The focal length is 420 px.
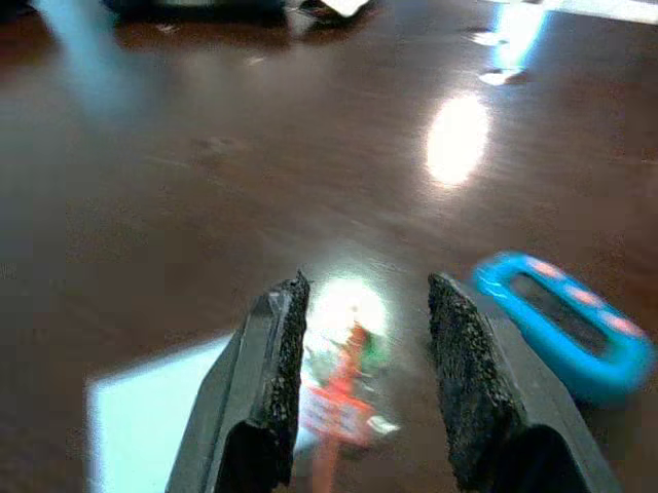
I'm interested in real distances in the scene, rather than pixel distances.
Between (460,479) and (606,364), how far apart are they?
0.097 metres

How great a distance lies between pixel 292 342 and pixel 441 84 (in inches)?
12.47

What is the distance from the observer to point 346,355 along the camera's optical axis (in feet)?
0.534

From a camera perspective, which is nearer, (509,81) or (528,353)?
(528,353)

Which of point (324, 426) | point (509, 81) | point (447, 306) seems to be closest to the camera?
point (447, 306)

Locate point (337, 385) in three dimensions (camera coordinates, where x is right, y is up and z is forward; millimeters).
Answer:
(3, -53, 153)

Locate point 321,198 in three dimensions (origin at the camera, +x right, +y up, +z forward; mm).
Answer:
(-5, 25, 243)

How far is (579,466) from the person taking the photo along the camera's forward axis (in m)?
0.061

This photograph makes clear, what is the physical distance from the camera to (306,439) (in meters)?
0.138

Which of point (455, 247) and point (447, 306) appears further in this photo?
point (455, 247)

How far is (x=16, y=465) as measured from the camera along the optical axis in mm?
137

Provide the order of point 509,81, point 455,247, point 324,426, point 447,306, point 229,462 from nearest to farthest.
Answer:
1. point 229,462
2. point 447,306
3. point 324,426
4. point 455,247
5. point 509,81

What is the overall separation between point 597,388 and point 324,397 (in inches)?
3.72

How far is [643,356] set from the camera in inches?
5.84

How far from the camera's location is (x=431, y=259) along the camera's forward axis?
206mm

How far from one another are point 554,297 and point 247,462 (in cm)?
14.3

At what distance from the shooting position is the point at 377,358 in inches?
6.39

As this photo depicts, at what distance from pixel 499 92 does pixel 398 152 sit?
0.123 metres

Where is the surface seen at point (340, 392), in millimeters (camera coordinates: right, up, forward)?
(4, -55, 151)

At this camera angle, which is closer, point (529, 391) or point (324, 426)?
point (529, 391)

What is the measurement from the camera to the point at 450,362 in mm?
92

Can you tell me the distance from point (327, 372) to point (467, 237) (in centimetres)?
10.7

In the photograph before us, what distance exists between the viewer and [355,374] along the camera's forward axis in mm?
157
